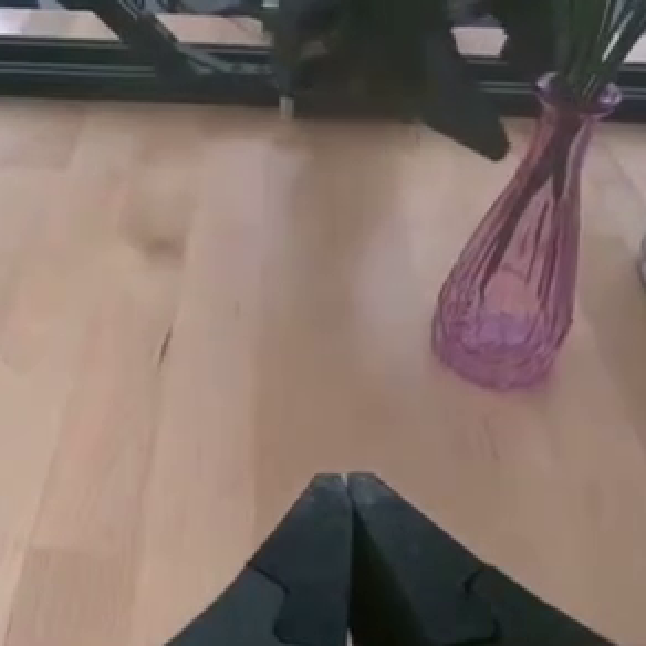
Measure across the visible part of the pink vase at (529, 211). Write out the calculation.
Real size ≈ 14.0 cm
Edges: (485, 386), (559, 92)
Size in the image = √((559 − 485)² + (386 − 92)²) = 303 px
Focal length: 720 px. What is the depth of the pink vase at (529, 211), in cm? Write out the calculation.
Distance = focal length × real size ÷ size in the image = 720 × 14.0 ÷ 303 = 33.3 cm
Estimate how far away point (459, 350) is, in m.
0.370
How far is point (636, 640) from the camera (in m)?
0.279
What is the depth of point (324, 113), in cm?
56.5
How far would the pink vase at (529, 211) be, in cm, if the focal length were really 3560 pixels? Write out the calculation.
Distance = focal length × real size ÷ size in the image = 3560 × 14.0 ÷ 303 = 164.5 cm
